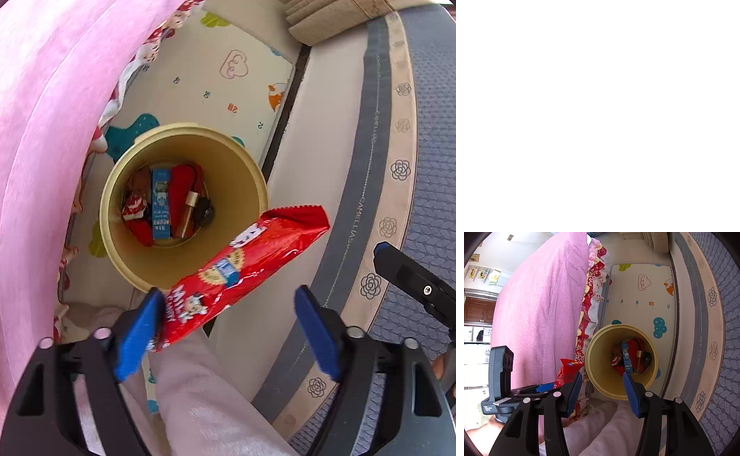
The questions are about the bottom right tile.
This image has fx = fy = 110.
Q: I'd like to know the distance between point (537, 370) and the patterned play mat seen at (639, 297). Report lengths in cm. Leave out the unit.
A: 66.9
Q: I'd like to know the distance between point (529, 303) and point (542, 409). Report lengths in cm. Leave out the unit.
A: 31.6
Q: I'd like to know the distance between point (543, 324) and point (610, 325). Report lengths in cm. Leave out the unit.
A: 23.7
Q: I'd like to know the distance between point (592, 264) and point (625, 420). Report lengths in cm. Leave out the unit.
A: 69.0
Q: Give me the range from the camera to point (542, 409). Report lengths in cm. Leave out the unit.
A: 6.2
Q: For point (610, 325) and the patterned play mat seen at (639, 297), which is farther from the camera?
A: patterned play mat seen at (639, 297)
